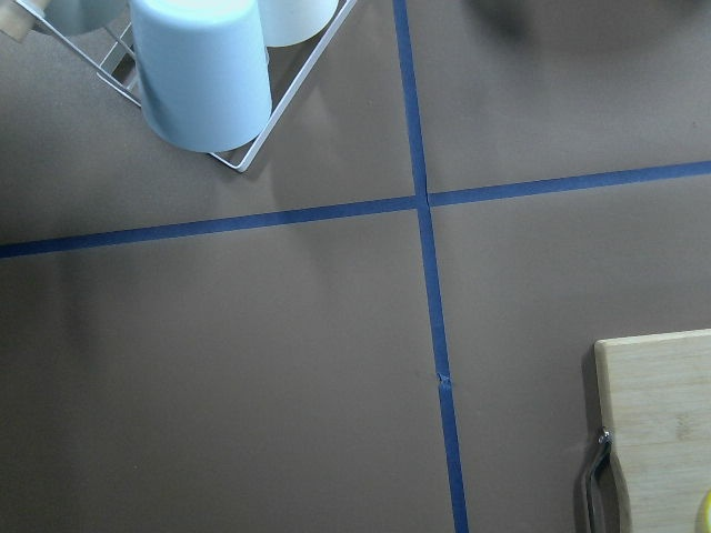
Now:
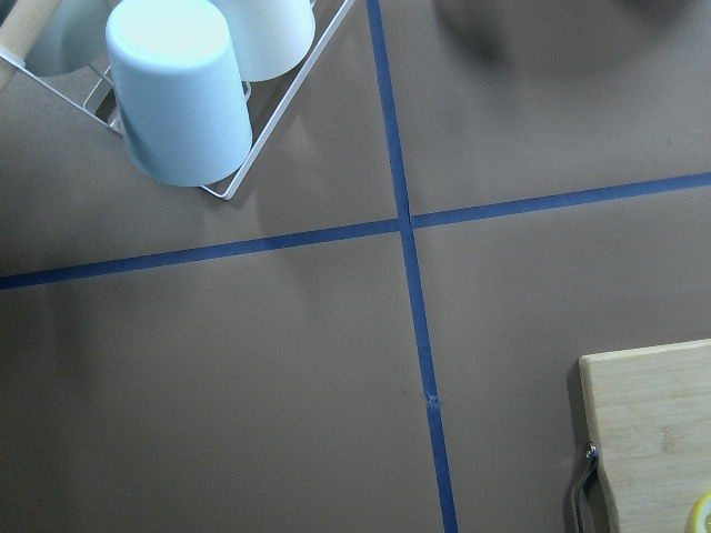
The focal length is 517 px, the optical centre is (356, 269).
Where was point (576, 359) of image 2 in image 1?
[592, 343]
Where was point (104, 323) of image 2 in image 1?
[113, 294]
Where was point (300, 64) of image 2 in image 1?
[321, 33]
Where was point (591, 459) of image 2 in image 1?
[604, 444]
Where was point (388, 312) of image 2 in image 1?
[402, 291]
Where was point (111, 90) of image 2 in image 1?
[127, 54]
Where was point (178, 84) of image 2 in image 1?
[202, 41]
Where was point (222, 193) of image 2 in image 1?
[237, 164]
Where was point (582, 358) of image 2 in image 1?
[599, 342]
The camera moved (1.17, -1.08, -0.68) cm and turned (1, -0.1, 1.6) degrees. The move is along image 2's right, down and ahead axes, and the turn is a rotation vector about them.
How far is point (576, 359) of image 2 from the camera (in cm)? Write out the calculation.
Match in image 1: (592, 343)
Lens distortion: small
Corrected for the turn = (592, 343) rotated by (-1, 0.1, -1.6) degrees = (596, 346)
Parallax in x = 596 - 576 = 20 px
Pixels from centre = 596 - 356 = 240 px
Depth = (focal length · move right - pixels from centre · move ahead) / parallax = (517 · 1.17 - 240 · (-0.68)) / 20 = (604.89 - (-163.2)) / 20 = 768.09 / 20 = 38.4 cm
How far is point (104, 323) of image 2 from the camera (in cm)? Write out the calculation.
Match in image 1: (113, 294)
Lens distortion: small
Corrected for the turn = (113, 294) rotated by (-1, 0.1, -1.6) degrees = (115, 310)
Parallax in y = 310 - 323 = -13 px
Pixels from centre = 310 - 269 = 41 px
Depth = (focal length · move down - pixels from centre · move ahead) / parallax = (517 · (-1.08) - 41 · (-0.68)) / (-13) = (-558.36 - (-27.88)) / (-13) = -530.48 / (-13) = 40.8 cm
